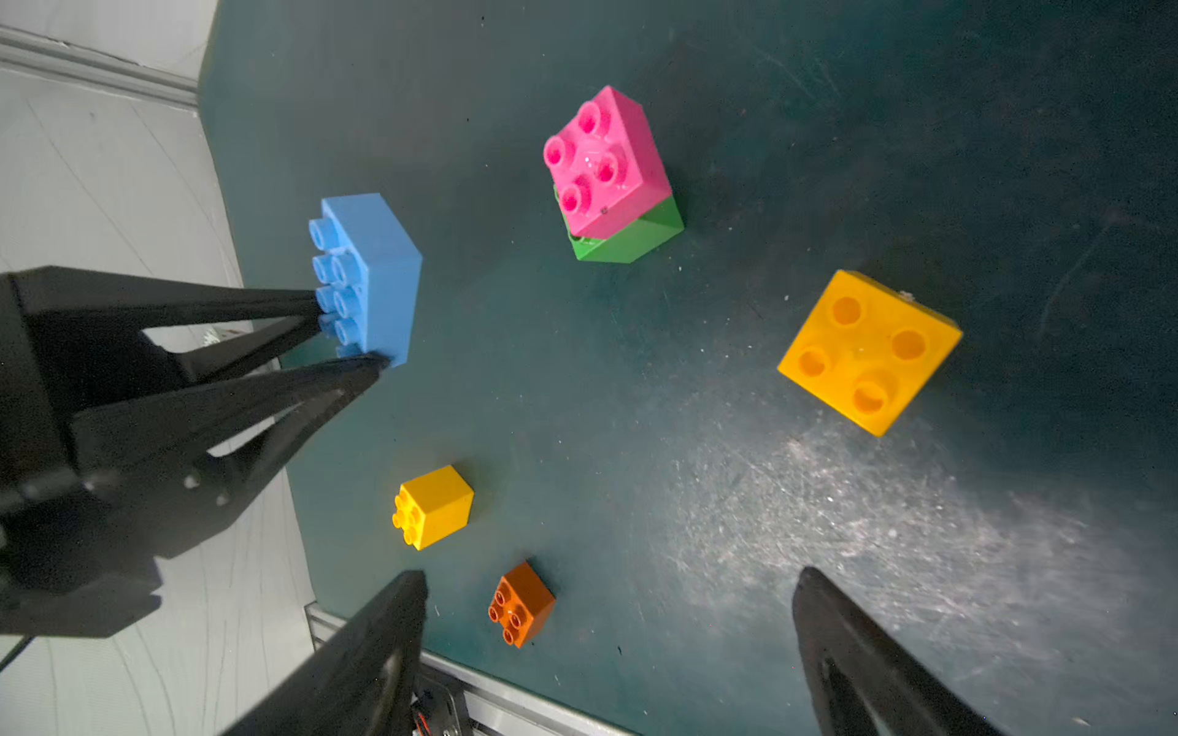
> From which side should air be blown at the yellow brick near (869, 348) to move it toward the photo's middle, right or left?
Right
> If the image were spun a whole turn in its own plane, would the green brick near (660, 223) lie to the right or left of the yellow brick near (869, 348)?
Left
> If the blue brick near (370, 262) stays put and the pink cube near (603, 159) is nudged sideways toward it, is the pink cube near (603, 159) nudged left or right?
Left
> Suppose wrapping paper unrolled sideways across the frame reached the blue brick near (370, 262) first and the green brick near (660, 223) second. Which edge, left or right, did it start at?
Left
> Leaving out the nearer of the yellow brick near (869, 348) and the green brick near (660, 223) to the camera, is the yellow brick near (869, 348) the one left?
No
